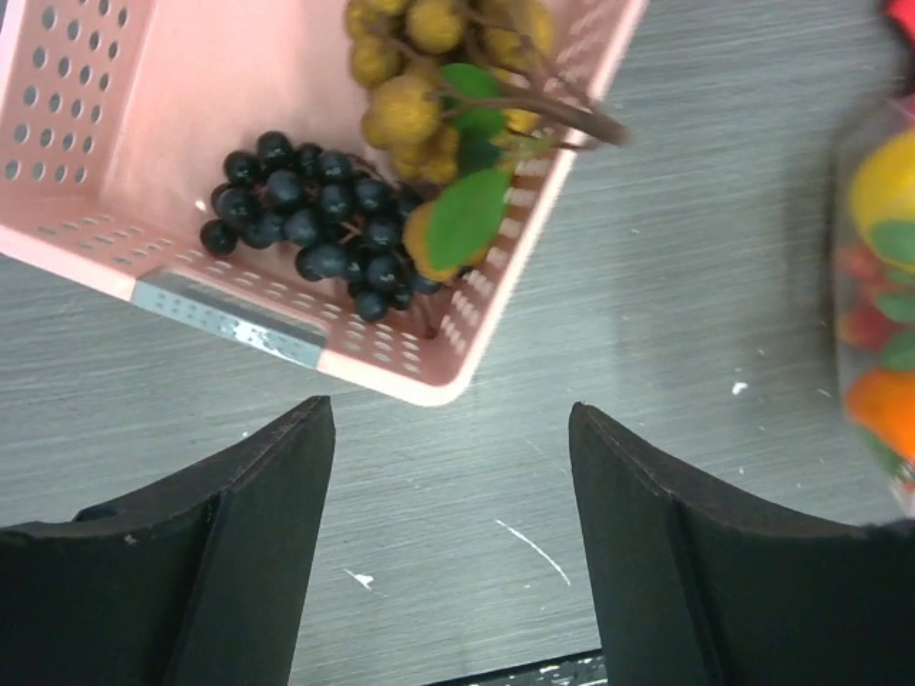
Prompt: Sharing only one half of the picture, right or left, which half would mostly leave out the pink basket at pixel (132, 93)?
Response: Right.

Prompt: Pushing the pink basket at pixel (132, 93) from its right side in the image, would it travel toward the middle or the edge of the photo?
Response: The edge.

